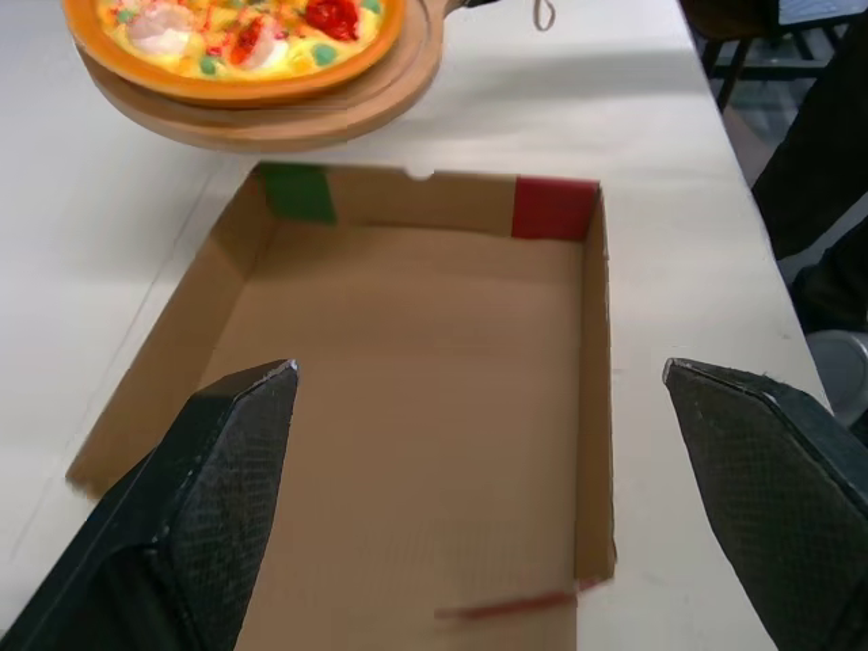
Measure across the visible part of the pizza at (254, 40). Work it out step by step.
Physical size: about 12.2 cm
Edge pixels: (114, 40), (372, 40)
Size in pixels = 372 - 114 = 258 px
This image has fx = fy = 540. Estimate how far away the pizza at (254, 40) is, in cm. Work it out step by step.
Depth = focal length * physical size / size in pixels = 540 * 12.2 / 258 = 25.5 cm
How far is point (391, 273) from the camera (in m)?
0.33
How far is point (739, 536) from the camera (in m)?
0.08
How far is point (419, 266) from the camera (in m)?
0.34
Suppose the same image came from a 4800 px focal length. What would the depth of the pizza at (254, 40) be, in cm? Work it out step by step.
Depth = focal length * physical size / size in pixels = 4800 * 12.2 / 258 = 227.0 cm
